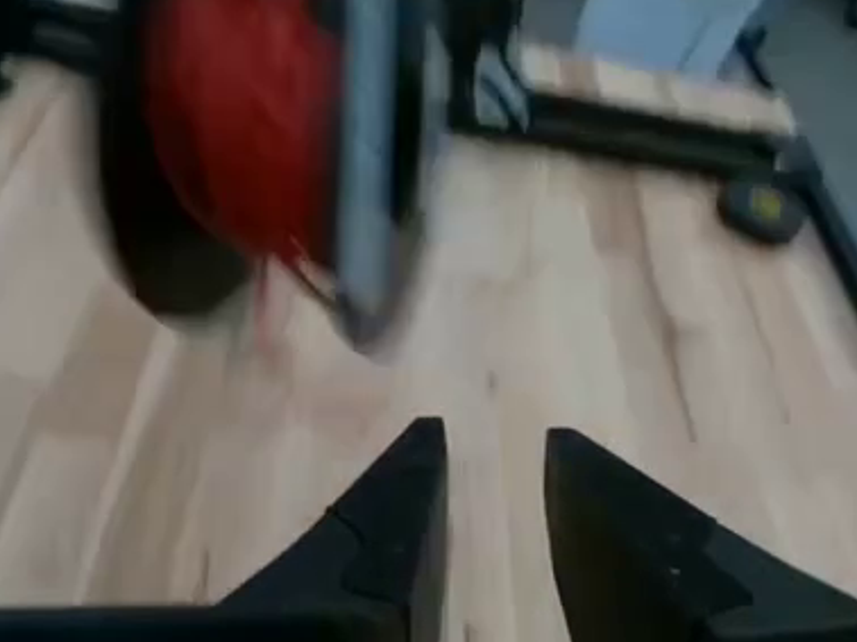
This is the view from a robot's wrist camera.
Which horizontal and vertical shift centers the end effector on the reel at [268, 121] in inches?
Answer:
1.2 in left, 1.9 in up
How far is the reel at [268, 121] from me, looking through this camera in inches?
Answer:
3.5 in
